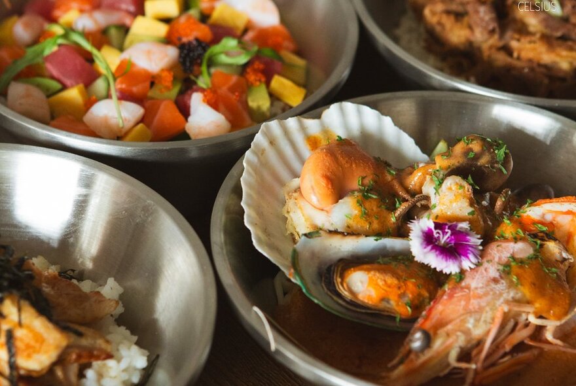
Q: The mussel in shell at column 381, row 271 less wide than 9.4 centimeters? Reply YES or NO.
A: YES
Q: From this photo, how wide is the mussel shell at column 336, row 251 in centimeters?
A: 4.1 centimeters
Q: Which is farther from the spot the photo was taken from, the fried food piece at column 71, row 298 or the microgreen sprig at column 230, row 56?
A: the microgreen sprig
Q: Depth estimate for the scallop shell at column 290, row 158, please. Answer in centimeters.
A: 54.0 centimeters
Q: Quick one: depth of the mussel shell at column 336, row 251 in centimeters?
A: 48.0 centimeters
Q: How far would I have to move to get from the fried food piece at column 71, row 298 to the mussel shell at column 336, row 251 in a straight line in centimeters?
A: 13.5 centimeters
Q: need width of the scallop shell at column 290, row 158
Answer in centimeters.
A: 9.6 centimeters
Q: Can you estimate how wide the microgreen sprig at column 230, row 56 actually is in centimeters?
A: 2.0 centimeters
